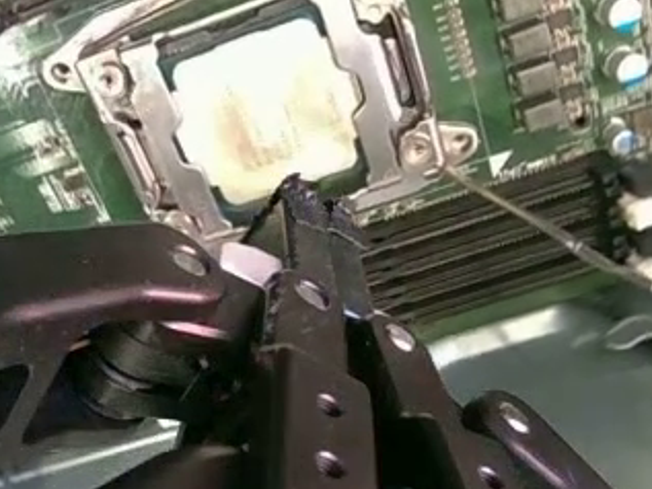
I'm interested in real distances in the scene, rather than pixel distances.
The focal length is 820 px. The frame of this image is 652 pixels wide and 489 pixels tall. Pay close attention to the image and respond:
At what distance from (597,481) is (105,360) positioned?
6.8cm

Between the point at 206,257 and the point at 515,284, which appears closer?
the point at 206,257

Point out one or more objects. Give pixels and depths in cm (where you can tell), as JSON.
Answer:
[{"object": "cpu cover", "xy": [393, 60], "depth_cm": 21.2}, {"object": "thin wire locking lever", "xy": [560, 235]}]

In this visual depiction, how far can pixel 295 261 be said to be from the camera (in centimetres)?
13.4

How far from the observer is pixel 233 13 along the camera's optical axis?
204 mm

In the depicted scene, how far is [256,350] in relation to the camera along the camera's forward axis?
0.108 m

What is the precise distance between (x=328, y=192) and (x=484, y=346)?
0.073 metres

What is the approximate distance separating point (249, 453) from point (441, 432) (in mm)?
26

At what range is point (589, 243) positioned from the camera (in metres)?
0.246

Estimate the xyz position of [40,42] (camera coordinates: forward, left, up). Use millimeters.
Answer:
(206, 73, 52)

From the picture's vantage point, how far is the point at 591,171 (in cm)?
23.2

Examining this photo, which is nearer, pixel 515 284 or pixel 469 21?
pixel 469 21

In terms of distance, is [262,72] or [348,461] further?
[262,72]

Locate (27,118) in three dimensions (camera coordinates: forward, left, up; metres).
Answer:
(0.216, 0.080, 0.034)

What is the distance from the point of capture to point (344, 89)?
214 millimetres

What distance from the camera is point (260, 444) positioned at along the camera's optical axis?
8.3 centimetres

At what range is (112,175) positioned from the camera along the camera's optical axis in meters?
0.226

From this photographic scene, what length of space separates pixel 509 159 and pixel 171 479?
0.578 ft
